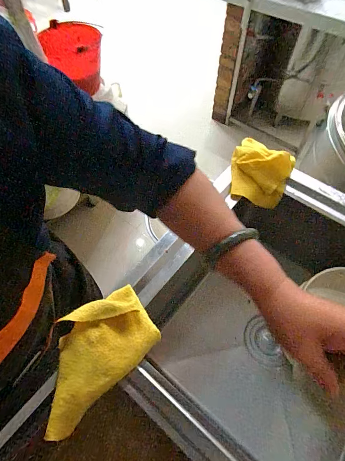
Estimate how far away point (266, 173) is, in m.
0.59
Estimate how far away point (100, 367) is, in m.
0.40
